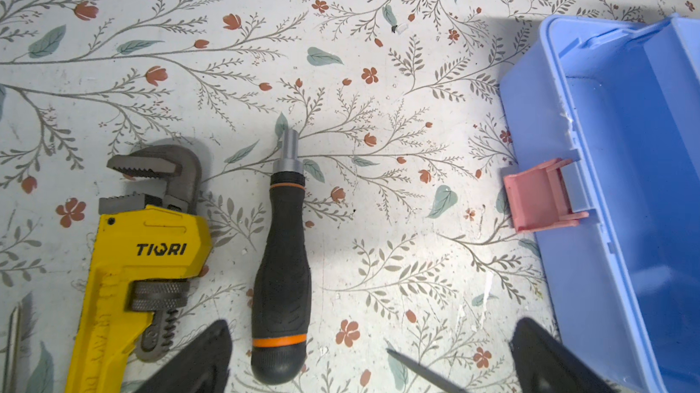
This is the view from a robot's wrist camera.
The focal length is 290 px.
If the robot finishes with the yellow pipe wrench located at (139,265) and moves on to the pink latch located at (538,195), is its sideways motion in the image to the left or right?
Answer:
right
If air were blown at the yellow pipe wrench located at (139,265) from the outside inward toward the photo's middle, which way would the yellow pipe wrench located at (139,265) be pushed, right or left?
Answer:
right
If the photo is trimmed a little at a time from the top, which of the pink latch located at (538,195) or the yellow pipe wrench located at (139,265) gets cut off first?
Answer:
the pink latch
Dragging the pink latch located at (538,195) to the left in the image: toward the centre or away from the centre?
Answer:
toward the centre
